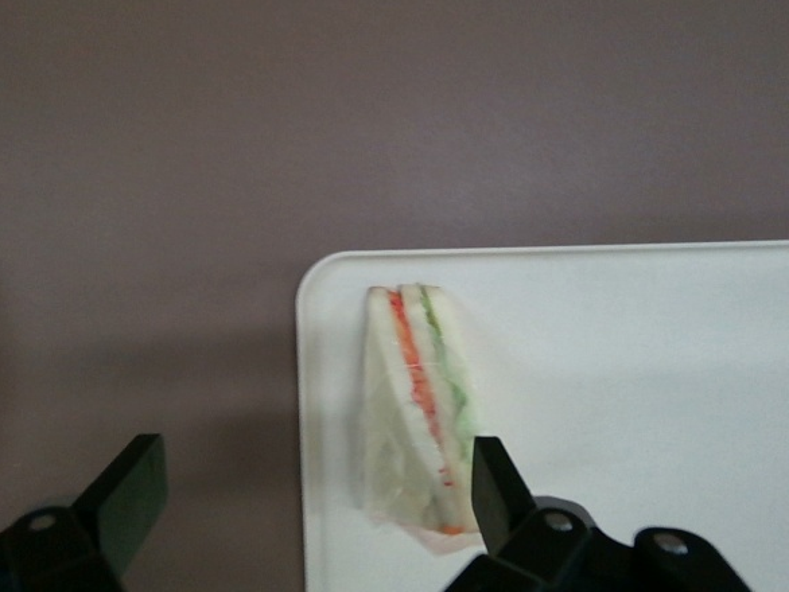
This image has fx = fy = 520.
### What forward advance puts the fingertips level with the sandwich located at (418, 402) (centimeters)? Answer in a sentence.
The gripper's remaining advance to be level with the sandwich located at (418, 402) is 14.6 cm.

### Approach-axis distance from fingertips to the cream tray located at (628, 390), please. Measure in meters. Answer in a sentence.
Projected onto the approach axis, the distance from the fingertips to the cream tray located at (628, 390) comes to 0.170 m.

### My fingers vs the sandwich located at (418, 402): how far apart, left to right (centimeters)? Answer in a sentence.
To line the gripper up with the sandwich located at (418, 402), it needs to move 4.7 cm right.

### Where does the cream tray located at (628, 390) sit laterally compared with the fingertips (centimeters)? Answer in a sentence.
With respect to the gripper tips, the lateral displacement of the cream tray located at (628, 390) is 18.8 cm right.

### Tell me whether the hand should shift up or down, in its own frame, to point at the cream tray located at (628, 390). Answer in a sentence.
In the gripper's frame, the vertical direction toward the cream tray located at (628, 390) is down.

